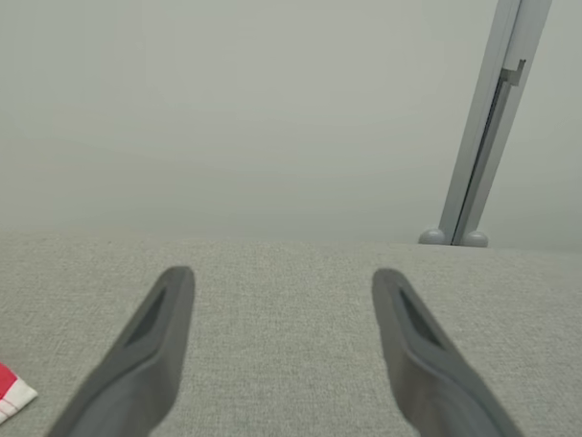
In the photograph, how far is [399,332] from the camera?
0.084 meters

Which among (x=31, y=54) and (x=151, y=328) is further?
(x=31, y=54)

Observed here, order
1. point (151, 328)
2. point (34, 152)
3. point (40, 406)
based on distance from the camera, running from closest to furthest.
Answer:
1. point (151, 328)
2. point (40, 406)
3. point (34, 152)

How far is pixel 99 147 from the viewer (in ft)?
2.255

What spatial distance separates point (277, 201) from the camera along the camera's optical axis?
2.380 ft

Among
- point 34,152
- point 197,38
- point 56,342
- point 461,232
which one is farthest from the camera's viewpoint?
point 461,232

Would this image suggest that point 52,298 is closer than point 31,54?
Yes

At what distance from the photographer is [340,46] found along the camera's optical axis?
0.629 metres

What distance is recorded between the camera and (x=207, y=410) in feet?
0.789

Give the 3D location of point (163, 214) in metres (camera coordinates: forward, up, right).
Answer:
(0.735, 0.004, -0.200)

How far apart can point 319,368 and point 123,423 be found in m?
0.216

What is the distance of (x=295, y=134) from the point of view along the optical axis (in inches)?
26.81

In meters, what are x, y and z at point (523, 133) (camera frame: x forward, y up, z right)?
(0.681, 0.123, 0.337)

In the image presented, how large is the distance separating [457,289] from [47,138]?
0.600 metres

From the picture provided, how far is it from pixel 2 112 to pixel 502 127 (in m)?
0.710

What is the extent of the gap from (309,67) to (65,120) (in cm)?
34.9

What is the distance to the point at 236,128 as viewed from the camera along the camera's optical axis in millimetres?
676

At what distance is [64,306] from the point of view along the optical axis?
0.316 m

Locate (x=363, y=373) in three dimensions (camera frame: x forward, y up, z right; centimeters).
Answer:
(27.1, -9.2, 4.3)

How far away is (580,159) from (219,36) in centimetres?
55.1

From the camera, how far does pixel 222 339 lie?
0.292 metres

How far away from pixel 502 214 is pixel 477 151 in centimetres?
11.8

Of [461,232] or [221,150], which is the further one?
[461,232]
